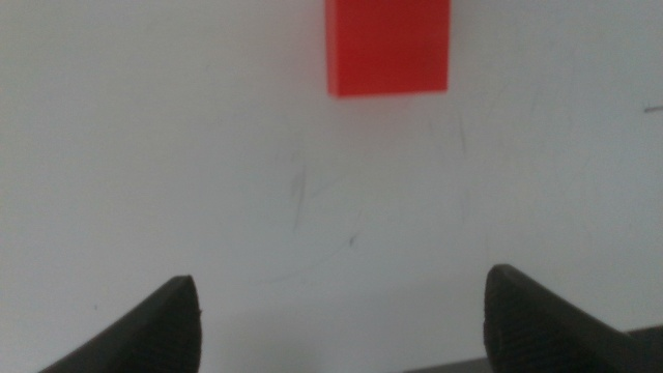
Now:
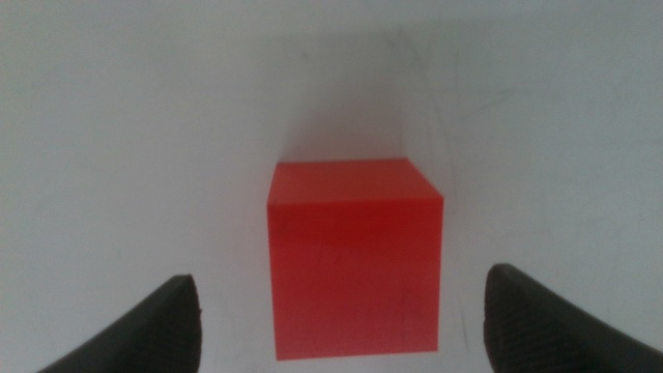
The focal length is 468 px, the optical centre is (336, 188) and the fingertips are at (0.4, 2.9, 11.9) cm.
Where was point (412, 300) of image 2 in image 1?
[430, 50]
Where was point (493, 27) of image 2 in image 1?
out of view
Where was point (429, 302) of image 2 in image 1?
[441, 51]
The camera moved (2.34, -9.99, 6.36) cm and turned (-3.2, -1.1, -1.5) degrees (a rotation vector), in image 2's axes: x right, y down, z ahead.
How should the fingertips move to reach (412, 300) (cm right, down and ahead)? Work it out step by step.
Same point in image 1: (430, 50)
Lens distortion: small
Without the rotation = (430, 50) rotated by (3.2, 1.1, 1.5) degrees = (445, 23)
Shift in y = 23 - 300 = -277 px
Pixels from centre = 23 - 188 = -165 px
Depth = (focal length * move down - pixels from centre * move ahead) / shift = (468 * (-9.99) - (-165) * 6.36) / (-277) = (-4675.32 - (-1049.4)) / (-277) = -3625.92 / (-277) = 13.1 cm
Right of the camera = (x - centre x) * depth / focal length = (412 - 336) * 13.1 / 468 = 2.1 cm
Down from the camera = (y - centre y) * depth / focal length = (300 - 188) * 13.1 / 468 = 3.1 cm
From the fingertips = (right, down, depth) - fingertips = (2.1, 3.1, 13.1) - (0.4, 2.9, 11.9) = (1.7, 0.2, 1.2) cm
Between the fingers? maybe
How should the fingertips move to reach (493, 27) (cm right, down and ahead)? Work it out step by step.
Same point in image 1: out of view, so can't triangulate
Depth by eye: about 16.1 cm
Right of the camera = (x - centre x) * depth / focal length = (493 - 336) * 16.1 / 468 = 5.4 cm
Down from the camera = (y - centre y) * depth / focal length = (27 - 188) * 16.1 / 468 = -5.5 cm
From the fingertips = (right, down, depth) - fingertips = (5.4, -5.5, 16.1) - (0.4, 2.9, 11.9) = (5.0, -8.4, 4.2) cm
Between the fingers? no
